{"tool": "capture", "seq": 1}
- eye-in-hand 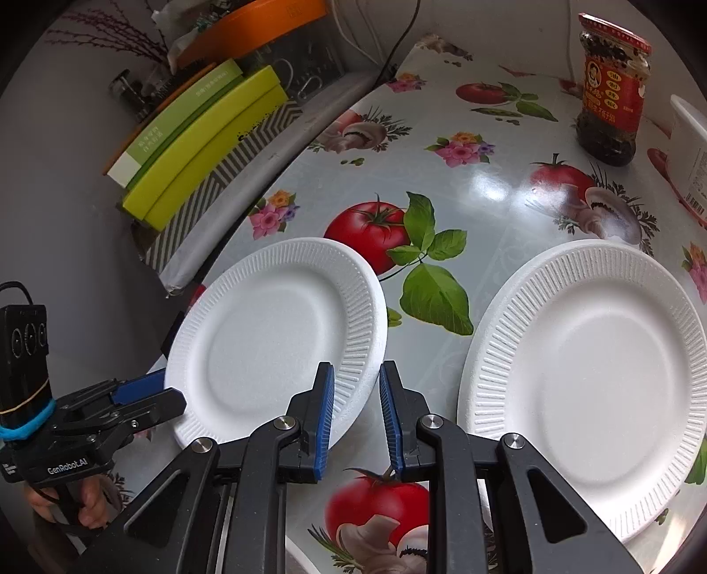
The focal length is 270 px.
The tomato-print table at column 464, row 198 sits 174 mm from the camera.
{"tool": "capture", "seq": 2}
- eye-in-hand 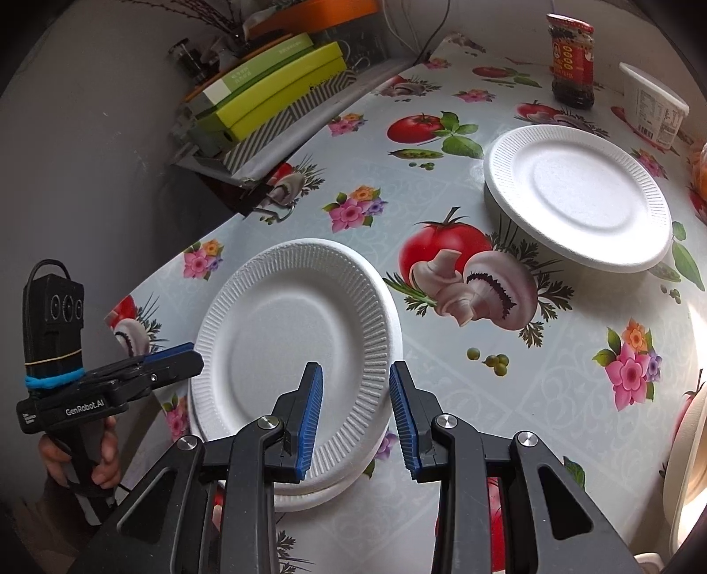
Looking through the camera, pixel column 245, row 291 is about 201 mm away.
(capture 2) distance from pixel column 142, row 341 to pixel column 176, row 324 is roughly 48 mm
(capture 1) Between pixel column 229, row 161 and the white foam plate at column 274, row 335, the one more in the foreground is the white foam plate at column 274, row 335.
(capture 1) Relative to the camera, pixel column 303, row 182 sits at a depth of 248 mm.
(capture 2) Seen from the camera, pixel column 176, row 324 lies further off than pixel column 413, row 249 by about 59 mm.
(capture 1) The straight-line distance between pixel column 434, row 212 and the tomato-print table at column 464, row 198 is 25 mm.
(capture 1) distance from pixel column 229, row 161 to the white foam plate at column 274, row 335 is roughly 285 mm
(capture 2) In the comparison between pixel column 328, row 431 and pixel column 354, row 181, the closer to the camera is pixel column 328, row 431.
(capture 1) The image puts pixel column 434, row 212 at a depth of 178 mm.
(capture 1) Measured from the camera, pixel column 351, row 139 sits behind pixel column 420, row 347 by 108 mm.
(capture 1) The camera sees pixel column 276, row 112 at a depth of 321 mm.
